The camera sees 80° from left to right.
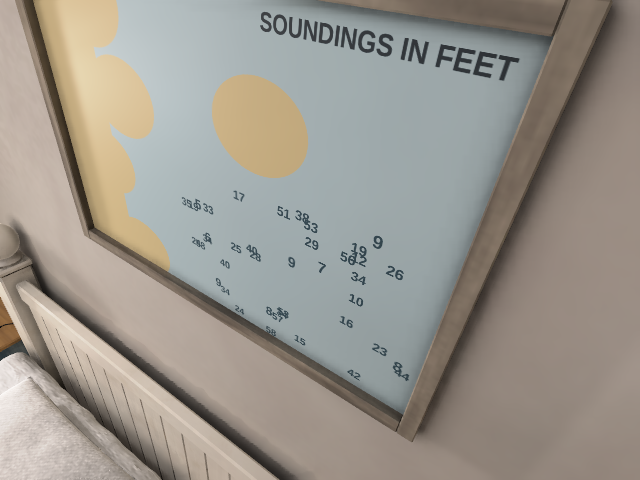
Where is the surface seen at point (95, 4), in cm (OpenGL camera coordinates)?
(-37.0, 38.8, -63.2)

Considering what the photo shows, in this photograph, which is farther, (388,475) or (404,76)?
(388,475)

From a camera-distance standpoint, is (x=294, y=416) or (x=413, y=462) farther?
(x=294, y=416)

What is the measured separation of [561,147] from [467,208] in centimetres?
10.8

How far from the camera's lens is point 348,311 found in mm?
621

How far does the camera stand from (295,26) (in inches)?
18.00

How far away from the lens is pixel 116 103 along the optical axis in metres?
0.72

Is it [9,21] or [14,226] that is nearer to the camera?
[9,21]

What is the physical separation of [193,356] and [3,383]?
38.12 inches

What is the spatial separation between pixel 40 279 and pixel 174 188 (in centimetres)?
115.0

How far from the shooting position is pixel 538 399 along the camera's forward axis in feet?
1.66

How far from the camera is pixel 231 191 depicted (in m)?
0.65

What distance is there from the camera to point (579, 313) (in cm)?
42.8

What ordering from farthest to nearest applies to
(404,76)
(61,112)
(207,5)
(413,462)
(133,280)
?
(133,280)
(61,112)
(413,462)
(207,5)
(404,76)

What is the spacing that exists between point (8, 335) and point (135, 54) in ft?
5.64

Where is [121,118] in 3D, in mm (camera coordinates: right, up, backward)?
(-378, 231, -731)

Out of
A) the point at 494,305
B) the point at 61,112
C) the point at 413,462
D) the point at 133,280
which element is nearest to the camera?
the point at 494,305

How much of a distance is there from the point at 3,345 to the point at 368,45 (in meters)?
2.04

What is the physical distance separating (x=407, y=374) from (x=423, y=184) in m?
0.32

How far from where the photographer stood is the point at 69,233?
1.14 metres

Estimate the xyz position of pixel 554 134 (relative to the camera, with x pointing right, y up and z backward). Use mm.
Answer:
(225, 101, -368)

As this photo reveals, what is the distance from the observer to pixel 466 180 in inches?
16.77

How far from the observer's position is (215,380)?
1.03 m
